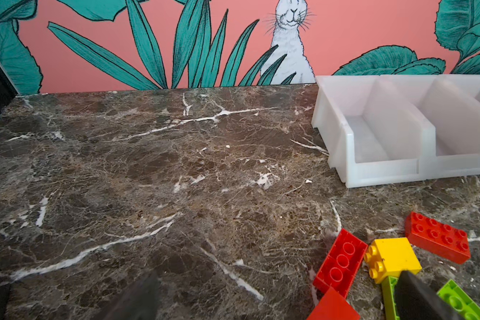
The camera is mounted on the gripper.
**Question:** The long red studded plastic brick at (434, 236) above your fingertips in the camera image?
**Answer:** Yes.

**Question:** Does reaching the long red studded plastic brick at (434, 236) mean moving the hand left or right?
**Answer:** Pretty sure it's right.

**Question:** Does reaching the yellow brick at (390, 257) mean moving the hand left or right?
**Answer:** Pretty sure it's right.

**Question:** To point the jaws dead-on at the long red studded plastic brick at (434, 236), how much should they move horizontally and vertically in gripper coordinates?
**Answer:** It's 19 centimetres right and 13 centimetres down.

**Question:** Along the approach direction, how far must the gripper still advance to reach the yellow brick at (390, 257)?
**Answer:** Roughly 11 centimetres ahead of the tips.

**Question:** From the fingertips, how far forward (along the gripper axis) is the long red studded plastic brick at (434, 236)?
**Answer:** 15 centimetres more.

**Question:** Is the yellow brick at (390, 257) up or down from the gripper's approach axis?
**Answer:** It's down in the gripper's frame.

